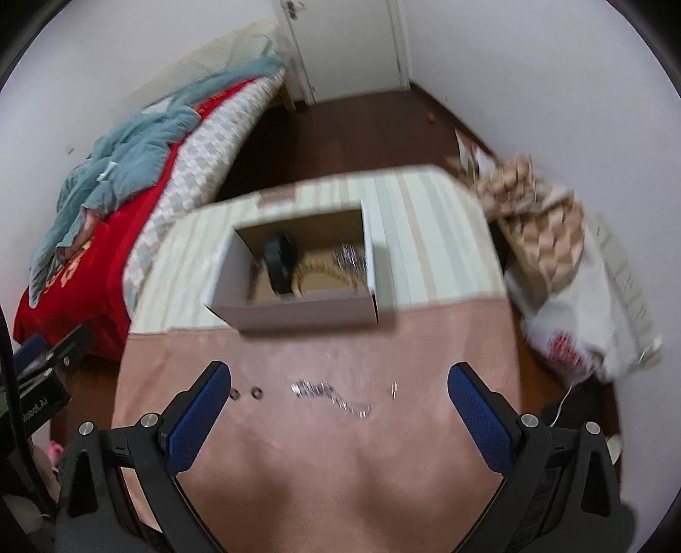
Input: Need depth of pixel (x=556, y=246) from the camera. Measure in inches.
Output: 20in
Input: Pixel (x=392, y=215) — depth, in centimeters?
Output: 37cm
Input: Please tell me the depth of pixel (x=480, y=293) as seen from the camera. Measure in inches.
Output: 11in
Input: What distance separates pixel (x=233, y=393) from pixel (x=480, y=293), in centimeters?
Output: 32cm
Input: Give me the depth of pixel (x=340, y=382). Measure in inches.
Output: 10in
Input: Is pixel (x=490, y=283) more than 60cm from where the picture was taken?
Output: no
